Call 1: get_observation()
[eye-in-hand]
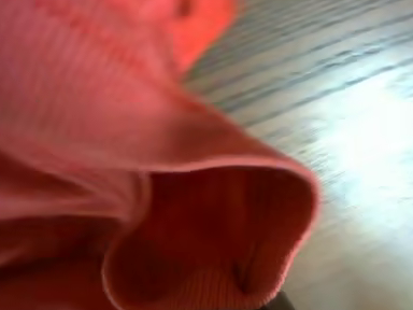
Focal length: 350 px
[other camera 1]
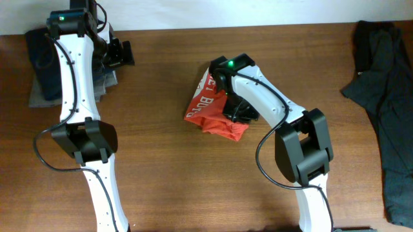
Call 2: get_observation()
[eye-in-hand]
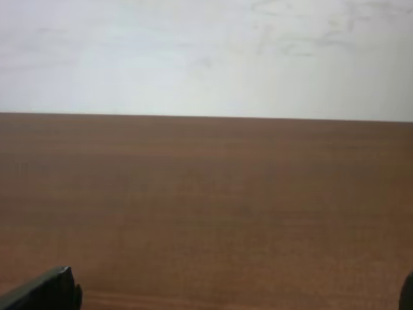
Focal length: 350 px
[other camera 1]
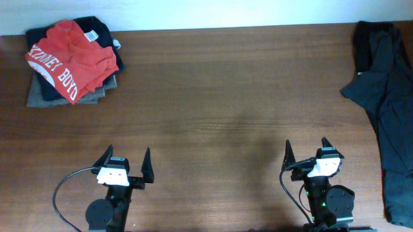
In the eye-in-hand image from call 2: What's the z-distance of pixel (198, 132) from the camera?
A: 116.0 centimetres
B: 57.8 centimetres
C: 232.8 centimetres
B
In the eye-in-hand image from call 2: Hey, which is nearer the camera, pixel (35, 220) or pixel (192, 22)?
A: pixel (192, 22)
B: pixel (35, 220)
B
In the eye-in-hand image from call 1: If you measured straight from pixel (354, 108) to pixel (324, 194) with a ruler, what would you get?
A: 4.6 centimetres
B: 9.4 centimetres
A
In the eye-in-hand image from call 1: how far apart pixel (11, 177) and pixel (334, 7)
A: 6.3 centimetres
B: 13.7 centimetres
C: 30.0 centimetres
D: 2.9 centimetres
B
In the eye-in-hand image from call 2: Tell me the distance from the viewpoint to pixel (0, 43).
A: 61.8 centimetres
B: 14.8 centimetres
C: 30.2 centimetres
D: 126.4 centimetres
A
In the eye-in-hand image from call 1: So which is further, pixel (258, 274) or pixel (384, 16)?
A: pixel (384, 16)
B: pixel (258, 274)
A
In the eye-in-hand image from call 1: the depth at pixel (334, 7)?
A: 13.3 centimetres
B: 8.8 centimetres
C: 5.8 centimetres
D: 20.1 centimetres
A
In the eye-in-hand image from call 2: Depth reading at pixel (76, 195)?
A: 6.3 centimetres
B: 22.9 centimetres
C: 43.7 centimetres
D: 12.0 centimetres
C
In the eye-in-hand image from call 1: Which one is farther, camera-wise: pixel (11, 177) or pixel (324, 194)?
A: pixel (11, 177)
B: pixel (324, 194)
B
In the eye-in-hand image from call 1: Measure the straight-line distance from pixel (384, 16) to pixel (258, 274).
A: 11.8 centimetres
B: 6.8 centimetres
A
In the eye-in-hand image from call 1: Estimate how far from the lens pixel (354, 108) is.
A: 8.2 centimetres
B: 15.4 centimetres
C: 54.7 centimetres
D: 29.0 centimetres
B
